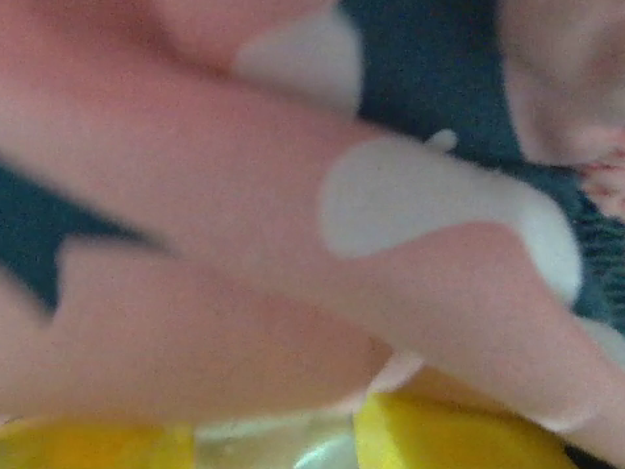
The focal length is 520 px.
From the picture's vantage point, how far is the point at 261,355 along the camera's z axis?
72 mm

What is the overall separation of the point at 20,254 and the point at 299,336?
0.127 ft

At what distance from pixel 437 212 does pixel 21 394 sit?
60 mm

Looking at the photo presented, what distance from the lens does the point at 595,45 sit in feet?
0.227

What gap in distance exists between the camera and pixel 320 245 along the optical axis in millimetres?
63

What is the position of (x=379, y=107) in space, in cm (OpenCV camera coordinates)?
(0.9, -1.7, 6.8)

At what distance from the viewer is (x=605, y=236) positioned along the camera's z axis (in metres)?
0.080

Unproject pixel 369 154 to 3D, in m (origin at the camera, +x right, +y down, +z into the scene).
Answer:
(0.007, -0.010, 0.064)

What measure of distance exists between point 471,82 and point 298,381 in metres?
0.048

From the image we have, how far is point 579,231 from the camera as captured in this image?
0.078 m

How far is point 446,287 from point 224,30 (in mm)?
42

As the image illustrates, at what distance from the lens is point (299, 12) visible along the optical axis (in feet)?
0.206

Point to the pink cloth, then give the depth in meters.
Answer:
(180, 322), 0.068 meters

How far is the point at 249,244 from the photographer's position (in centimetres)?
6.3

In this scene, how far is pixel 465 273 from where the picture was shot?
0.213 feet
